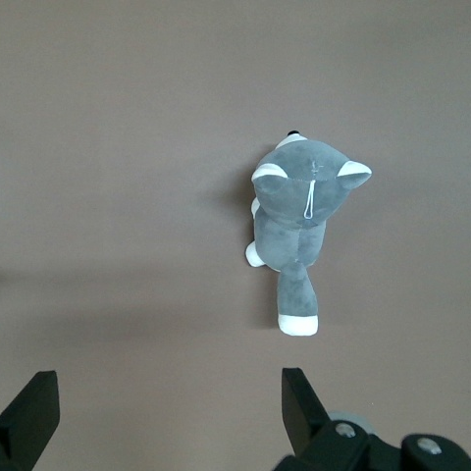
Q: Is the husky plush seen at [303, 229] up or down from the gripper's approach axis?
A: Up
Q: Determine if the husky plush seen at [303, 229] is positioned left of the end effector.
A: Nope
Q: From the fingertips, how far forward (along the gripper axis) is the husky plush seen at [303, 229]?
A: 33.6 cm
